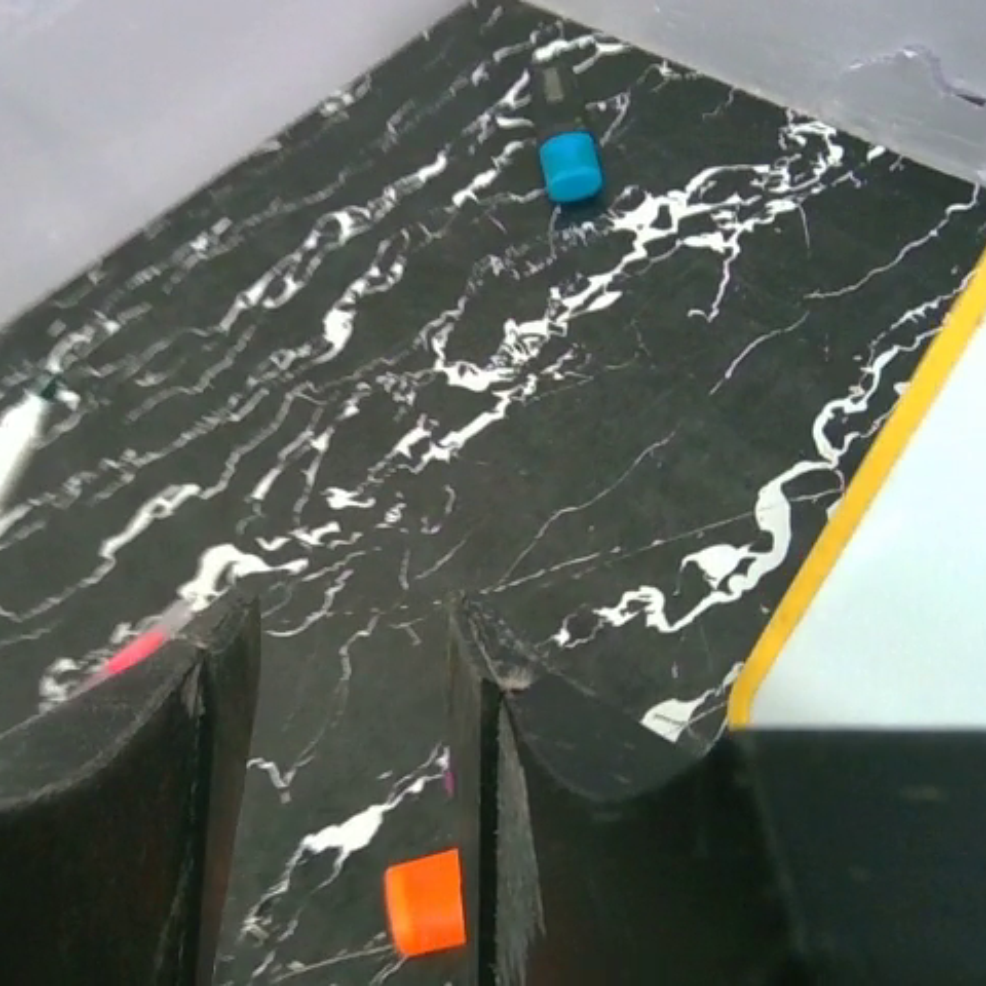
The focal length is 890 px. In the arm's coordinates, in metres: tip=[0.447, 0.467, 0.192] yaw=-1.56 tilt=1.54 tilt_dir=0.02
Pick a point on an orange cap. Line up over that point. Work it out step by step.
Orange cap: pixel (424, 900)
Going straight down, the gripper lands at: (529, 873)
Offset right in the picture: about -0.030 m
Offset up in the picture: about -0.009 m
Picture right, in the arm's axes = (cos(yaw), sin(yaw)) = (cos(-1.56), sin(-1.56)) = (0.011, -1.000)
Picture up, in the arm's axes = (-sin(yaw), cos(yaw)) = (1.000, 0.011)
Move = offset right * picture right + offset up * picture up = -0.030 * (0.011, -1.000) + (-0.009) * (1.000, 0.011) = (-0.009, 0.030) m
Target = tip + move = (0.447, 0.467) + (-0.009, 0.030) = (0.438, 0.497) m
Length of the move = sqrt((-0.009)^2 + 0.030^2) = 0.031 m
Lined up to begin with (within 0.02 m)? 0.031 >= 0.02, so no
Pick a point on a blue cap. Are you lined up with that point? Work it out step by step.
Blue cap: pixel (570, 167)
Going straight down, the gripper lands at: (529, 873)
Offset right in the picture: about 0.059 m
Offset up in the picture: about 0.306 m
Picture right, in the arm's axes = (cos(yaw), sin(yaw)) = (cos(-1.56), sin(-1.56)) = (0.011, -1.000)
Picture up, in the arm's axes = (-sin(yaw), cos(yaw)) = (1.000, 0.011)
Move = offset right * picture right + offset up * picture up = 0.059 * (0.011, -1.000) + 0.306 * (1.000, 0.011) = (0.307, -0.056) m
Target = tip + move = (0.447, 0.467) + (0.307, -0.056) = (0.754, 0.411) m
Length of the move = sqrt(0.307^2 + (-0.056)^2) = 0.312 m
Lined up (within 0.02 m)? 0.312 >= 0.02, so no
